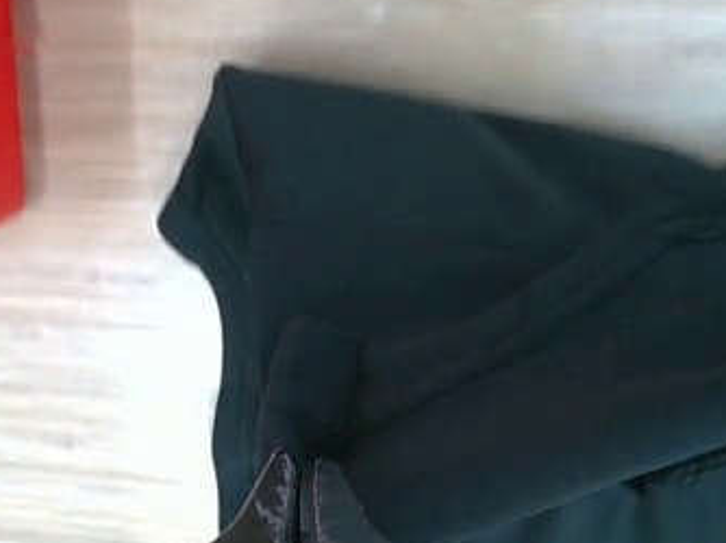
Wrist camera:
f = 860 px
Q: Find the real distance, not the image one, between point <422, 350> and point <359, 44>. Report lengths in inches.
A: Approximately 3.8 inches.
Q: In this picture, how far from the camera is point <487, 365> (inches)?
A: Approximately 10.7 inches.
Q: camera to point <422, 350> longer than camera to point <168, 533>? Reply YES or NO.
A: NO.
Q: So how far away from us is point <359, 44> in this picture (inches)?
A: Approximately 10.7 inches.
